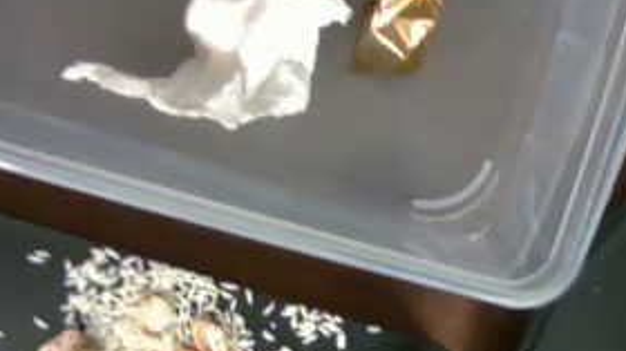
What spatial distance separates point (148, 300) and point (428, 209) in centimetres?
12.8

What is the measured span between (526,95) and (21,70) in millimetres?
216

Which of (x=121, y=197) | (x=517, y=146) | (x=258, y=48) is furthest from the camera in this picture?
(x=517, y=146)

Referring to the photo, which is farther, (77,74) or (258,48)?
(77,74)

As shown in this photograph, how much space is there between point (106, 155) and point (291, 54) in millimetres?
98

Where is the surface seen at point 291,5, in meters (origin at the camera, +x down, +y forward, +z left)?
(-0.061, 0.277, 0.006)

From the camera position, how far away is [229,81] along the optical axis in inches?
11.23

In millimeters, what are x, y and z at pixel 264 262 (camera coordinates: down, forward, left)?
(39, 331, 20)

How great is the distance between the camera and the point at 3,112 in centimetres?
33.7

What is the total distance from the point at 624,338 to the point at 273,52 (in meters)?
0.20

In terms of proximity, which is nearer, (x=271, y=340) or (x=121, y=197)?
(x=121, y=197)

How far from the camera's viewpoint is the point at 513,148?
320 millimetres

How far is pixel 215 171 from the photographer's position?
12.98 inches

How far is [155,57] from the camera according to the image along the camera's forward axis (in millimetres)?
334

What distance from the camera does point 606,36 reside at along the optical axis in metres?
0.31

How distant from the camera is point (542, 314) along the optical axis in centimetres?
31.1

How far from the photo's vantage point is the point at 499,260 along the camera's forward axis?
31.4cm
